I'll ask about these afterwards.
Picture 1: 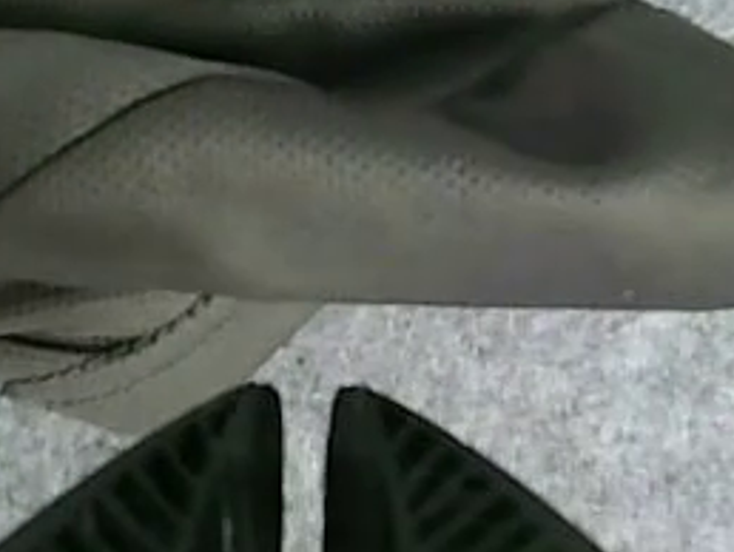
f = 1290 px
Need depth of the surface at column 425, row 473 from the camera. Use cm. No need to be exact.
11 cm
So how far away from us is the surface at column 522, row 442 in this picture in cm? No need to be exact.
19 cm
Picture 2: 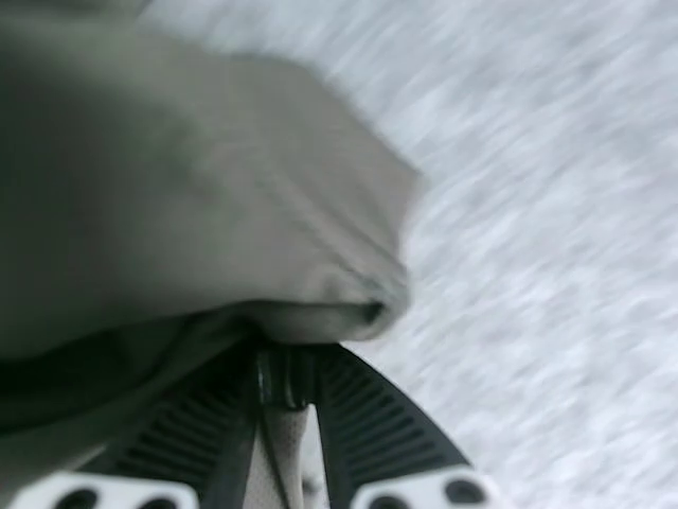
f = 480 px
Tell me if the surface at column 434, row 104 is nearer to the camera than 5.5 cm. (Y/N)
N
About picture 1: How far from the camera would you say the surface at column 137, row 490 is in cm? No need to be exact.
11 cm
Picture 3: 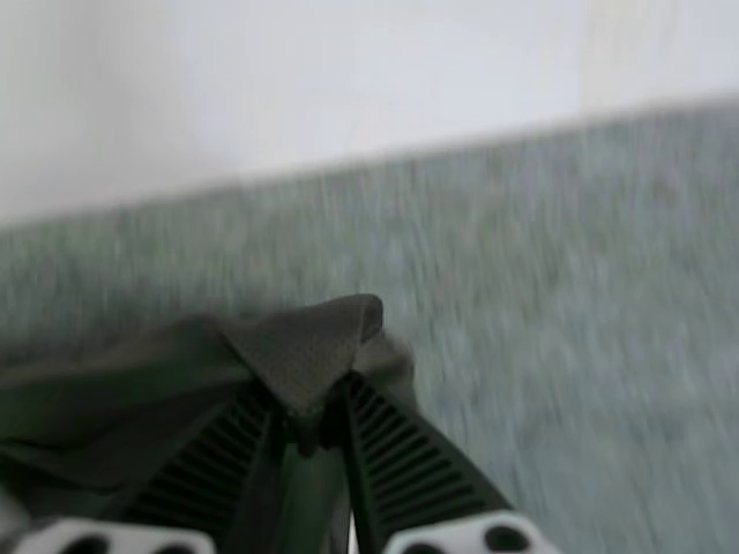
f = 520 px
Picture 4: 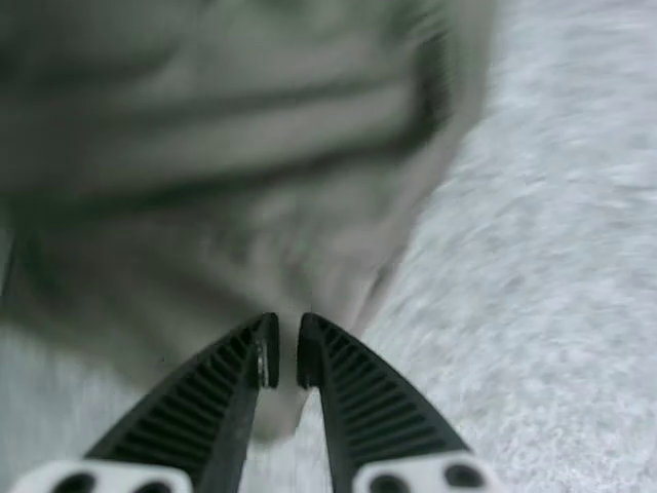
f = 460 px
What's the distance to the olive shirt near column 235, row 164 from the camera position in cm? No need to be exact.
18 cm
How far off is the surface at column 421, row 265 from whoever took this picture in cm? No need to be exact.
19 cm
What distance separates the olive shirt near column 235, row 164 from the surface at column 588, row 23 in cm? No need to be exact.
15 cm
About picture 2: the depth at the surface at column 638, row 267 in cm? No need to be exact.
12 cm
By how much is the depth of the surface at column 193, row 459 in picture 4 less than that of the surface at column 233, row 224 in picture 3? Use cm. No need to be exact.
18 cm
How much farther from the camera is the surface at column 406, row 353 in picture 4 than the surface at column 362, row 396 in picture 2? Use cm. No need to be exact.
9 cm
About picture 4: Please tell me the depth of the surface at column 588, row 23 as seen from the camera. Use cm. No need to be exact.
18 cm
